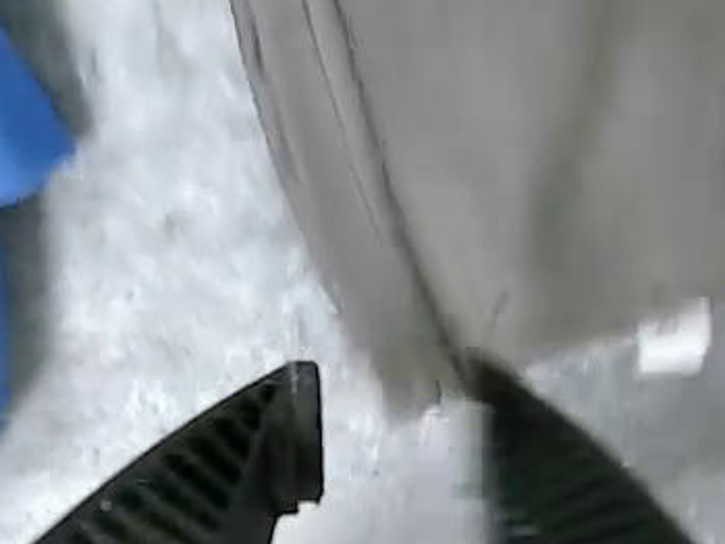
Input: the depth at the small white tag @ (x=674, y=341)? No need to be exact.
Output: Roughly 23 cm from the viewpoint.
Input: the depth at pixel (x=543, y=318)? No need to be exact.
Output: Roughly 21 cm from the viewpoint.
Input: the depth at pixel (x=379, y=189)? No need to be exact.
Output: Roughly 21 cm from the viewpoint.
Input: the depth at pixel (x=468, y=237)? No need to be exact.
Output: Roughly 21 cm from the viewpoint.
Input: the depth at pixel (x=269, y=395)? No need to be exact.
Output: Roughly 12 cm from the viewpoint.
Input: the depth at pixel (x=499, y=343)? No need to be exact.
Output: Roughly 22 cm from the viewpoint.
